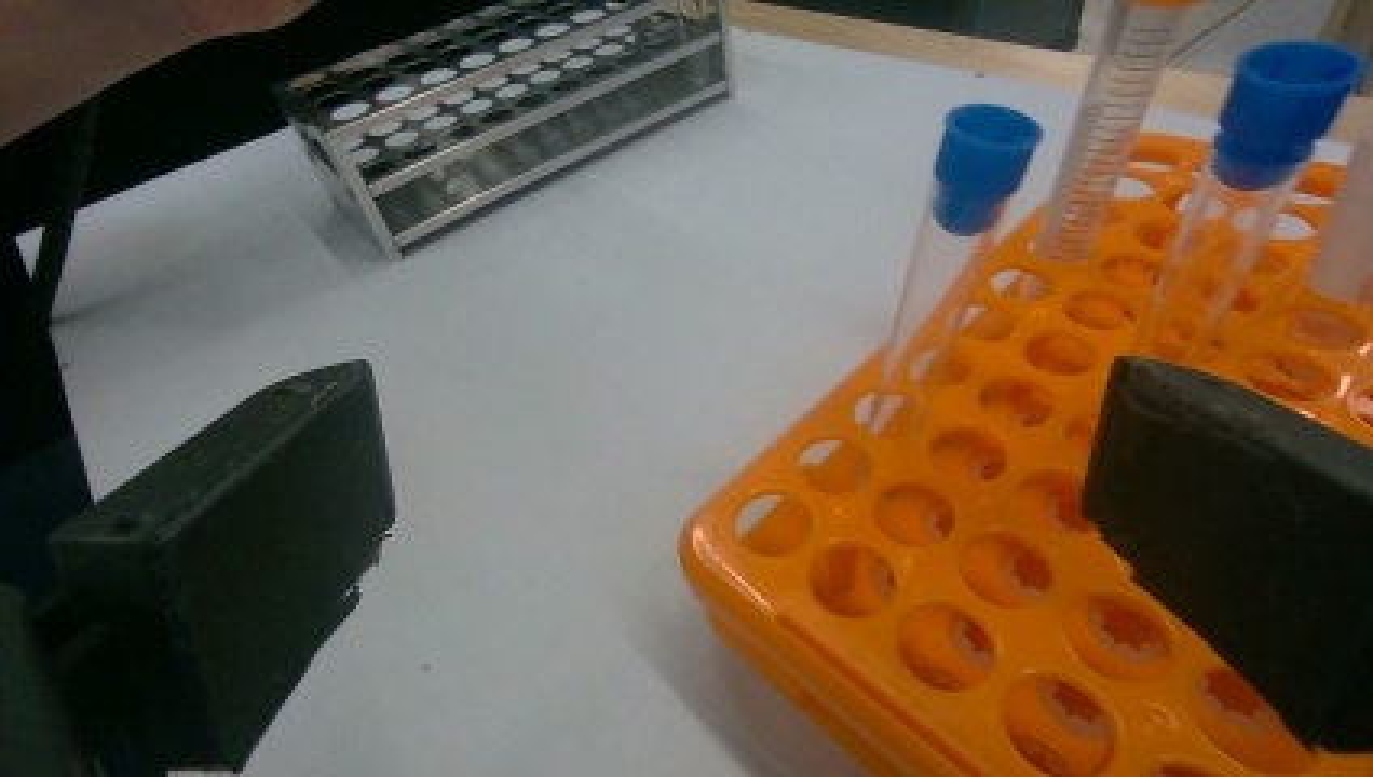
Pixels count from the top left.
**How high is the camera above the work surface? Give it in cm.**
18.7

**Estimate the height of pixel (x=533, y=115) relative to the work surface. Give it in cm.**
4.0

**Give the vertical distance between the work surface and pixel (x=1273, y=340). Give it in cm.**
5.0

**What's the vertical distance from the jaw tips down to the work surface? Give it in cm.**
10.3

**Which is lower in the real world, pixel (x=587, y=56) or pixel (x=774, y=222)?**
pixel (x=774, y=222)

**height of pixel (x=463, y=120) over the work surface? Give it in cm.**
4.7

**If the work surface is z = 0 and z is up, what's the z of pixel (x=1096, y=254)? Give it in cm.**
5.0

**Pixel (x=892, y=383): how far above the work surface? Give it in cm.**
6.4

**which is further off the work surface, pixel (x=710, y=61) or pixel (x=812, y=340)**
pixel (x=710, y=61)

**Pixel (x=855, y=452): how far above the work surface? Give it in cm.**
4.7

